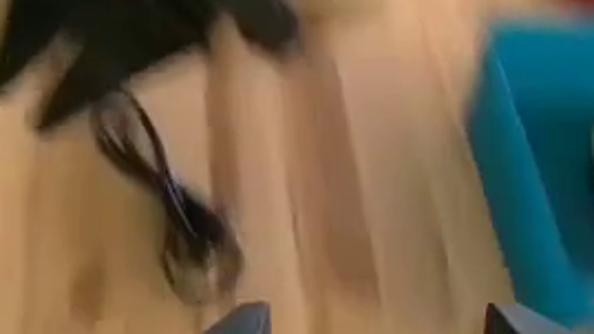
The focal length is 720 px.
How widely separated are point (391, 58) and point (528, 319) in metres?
0.405

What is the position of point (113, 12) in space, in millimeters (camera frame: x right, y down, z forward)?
(-72, -61, 290)

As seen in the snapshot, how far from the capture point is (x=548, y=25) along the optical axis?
450 millimetres

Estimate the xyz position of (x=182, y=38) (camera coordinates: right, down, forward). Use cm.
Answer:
(-4.8, -5.4, 30.8)

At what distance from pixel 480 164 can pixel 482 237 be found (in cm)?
5.1

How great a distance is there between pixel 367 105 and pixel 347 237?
0.331ft

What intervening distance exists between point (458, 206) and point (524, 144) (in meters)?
0.061

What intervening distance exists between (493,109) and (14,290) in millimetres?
281

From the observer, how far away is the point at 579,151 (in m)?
0.464

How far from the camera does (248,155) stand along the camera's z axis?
425 mm

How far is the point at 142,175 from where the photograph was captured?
1.323 feet

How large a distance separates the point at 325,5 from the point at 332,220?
0.577ft

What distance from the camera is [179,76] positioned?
453 millimetres

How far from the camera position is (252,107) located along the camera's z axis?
1.467ft

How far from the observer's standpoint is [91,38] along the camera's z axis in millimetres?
291

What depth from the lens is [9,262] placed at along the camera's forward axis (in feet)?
1.197

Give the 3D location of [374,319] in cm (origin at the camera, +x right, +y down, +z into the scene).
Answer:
(4.1, 8.1, 37.5)

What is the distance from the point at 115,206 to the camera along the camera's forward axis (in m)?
0.393
